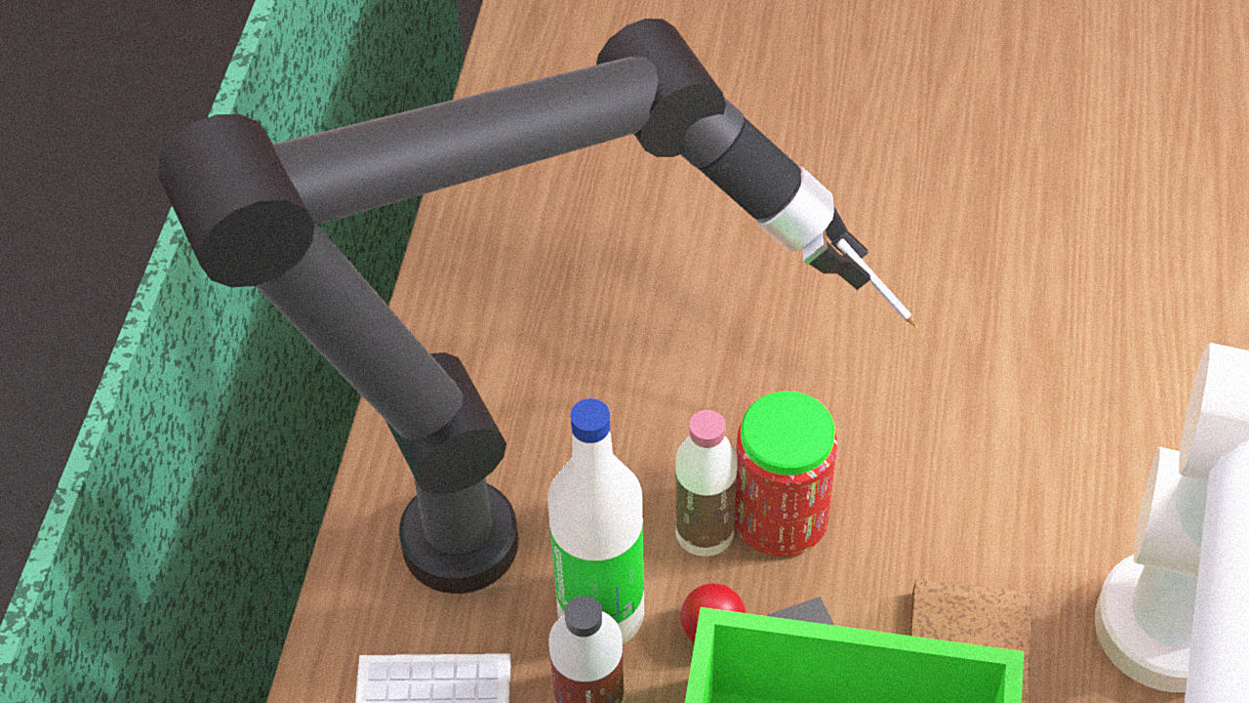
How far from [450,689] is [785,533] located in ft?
1.053

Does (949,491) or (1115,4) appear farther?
(1115,4)

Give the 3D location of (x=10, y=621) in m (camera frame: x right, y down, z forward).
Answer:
(-0.498, 0.219, 1.603)

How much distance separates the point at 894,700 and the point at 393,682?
1.388 ft

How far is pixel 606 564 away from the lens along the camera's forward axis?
1604mm

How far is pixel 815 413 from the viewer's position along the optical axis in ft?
5.530

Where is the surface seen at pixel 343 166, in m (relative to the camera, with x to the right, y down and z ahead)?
(-0.193, -0.128, 1.363)

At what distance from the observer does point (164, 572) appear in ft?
6.293

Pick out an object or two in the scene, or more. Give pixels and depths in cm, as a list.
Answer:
- jar (785, 474): 166.3 cm
- pencil (877, 283): 175.4 cm

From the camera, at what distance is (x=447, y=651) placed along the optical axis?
1.719 meters

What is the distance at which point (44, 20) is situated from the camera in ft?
11.612

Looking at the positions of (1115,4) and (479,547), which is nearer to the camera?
(479,547)

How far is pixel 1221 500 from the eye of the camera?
1326 millimetres

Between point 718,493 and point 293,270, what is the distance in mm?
486

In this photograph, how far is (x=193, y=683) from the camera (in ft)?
6.731

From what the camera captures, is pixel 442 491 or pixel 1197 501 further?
pixel 442 491

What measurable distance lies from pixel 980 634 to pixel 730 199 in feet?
1.823

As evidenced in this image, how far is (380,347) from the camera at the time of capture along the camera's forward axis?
147.2cm
